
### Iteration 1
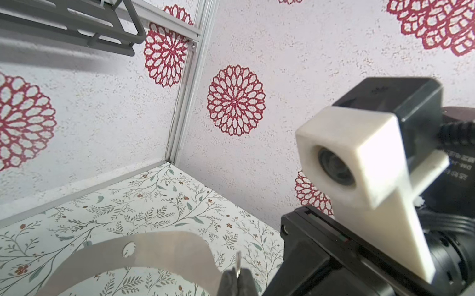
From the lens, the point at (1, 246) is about fourteen inches away.

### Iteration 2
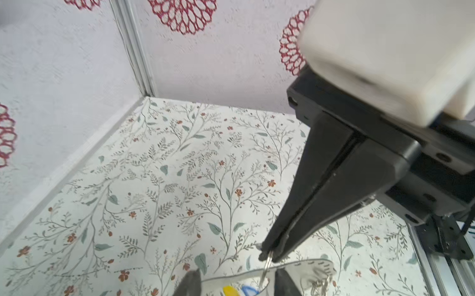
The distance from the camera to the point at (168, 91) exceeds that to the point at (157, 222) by fifteen inches.
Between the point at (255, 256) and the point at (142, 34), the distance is twenty-six inches.
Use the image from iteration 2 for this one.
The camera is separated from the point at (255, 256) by fourteen inches.
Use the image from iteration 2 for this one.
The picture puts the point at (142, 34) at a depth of twenty-six inches.
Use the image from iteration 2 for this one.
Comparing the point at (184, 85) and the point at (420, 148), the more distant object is the point at (184, 85).
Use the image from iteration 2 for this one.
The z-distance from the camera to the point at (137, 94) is twenty-nine inches.
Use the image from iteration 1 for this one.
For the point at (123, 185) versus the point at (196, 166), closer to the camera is the point at (123, 185).
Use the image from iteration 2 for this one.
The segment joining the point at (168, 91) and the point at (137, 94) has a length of four inches.
